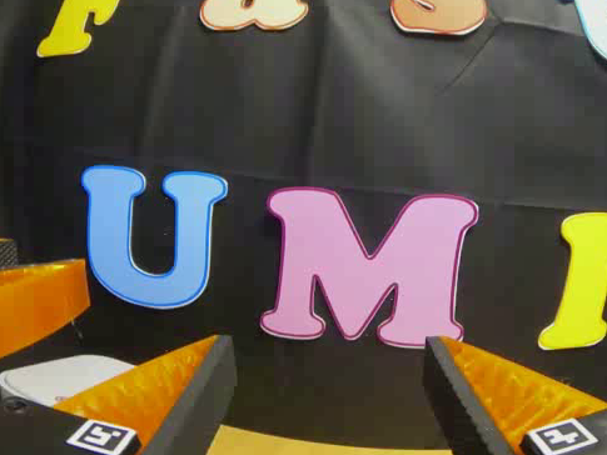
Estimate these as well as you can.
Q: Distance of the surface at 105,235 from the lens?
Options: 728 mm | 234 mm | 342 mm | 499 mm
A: 728 mm
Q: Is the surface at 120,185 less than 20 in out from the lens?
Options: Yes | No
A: No
